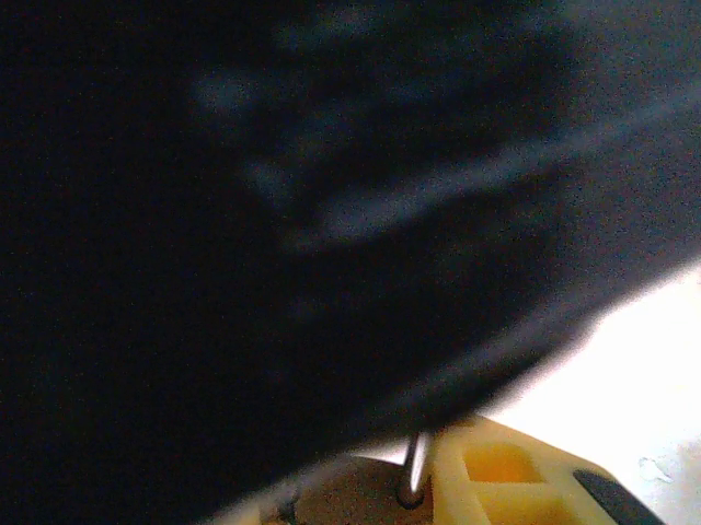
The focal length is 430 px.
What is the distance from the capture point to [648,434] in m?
0.141

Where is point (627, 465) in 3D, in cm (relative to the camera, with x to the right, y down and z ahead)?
(9.3, 6.5, 13.9)

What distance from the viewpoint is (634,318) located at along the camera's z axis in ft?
0.444

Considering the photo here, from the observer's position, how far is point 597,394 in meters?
0.133

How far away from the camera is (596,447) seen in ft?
0.441

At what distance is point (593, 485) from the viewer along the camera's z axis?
61mm

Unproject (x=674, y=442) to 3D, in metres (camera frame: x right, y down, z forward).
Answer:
(0.113, 0.060, 0.146)

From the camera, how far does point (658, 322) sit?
139 mm

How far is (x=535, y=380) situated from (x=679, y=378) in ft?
0.202

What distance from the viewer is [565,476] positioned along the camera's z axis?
63 millimetres

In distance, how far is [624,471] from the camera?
139mm

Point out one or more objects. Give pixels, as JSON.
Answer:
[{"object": "padlock", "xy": [351, 498]}]
